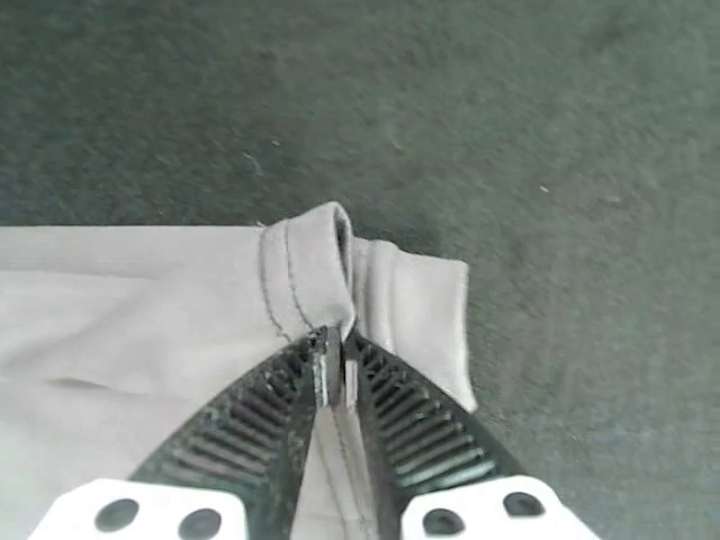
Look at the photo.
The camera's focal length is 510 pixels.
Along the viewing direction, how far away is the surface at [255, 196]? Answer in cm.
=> About 14.7 cm.
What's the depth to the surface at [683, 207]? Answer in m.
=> Estimated at 0.146 m.
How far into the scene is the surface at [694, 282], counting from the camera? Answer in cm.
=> 15.2 cm or so.
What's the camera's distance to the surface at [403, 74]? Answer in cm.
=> Approximately 13.7 cm.
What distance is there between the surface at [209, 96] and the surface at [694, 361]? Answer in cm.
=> That's roughly 16.4 cm.
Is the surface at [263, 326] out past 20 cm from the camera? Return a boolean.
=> False
